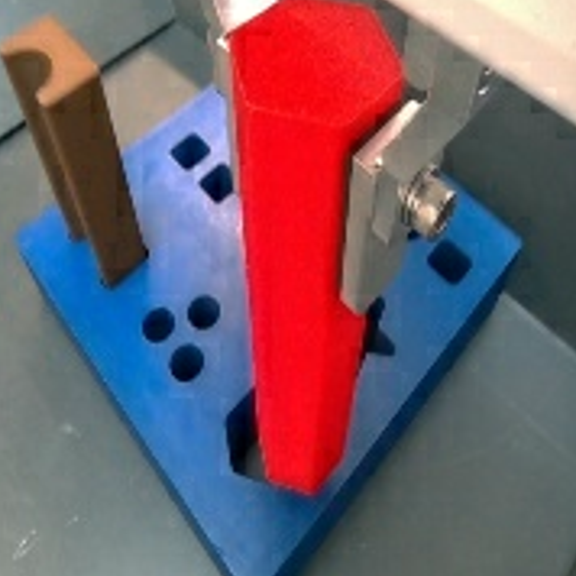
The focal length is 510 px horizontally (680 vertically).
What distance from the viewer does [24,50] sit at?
240 mm

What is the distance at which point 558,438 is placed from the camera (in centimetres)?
31.1

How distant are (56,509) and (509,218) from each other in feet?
1.045

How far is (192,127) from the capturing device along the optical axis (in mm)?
369

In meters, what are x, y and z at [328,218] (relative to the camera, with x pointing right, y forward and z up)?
(0.010, 0.122, 0.012)

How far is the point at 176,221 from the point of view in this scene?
0.326 metres

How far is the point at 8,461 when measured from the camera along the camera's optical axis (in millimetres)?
303

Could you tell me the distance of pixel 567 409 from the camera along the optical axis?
0.319m

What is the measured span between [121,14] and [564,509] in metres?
0.477

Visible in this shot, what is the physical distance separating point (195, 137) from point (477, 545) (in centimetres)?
27.2

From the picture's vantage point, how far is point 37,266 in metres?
0.308

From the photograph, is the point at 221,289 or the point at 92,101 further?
the point at 221,289

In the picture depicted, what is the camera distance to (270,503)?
24.1 centimetres

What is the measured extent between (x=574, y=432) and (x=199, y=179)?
0.272m

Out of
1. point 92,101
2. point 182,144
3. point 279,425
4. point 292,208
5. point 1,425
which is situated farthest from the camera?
point 182,144

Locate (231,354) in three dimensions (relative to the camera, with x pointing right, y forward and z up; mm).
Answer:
(-31, 280, -28)

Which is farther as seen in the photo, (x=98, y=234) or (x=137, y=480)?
(x=137, y=480)

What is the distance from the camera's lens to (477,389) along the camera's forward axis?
1.069 ft

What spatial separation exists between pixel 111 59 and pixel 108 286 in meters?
0.252

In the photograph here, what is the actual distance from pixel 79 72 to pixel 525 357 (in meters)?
0.296

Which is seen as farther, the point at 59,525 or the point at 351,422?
the point at 59,525

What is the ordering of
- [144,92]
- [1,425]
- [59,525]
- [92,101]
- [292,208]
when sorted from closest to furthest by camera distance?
1. [292,208]
2. [92,101]
3. [59,525]
4. [1,425]
5. [144,92]

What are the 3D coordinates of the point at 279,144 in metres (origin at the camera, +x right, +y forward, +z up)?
(-0.002, 0.113, 0.024)
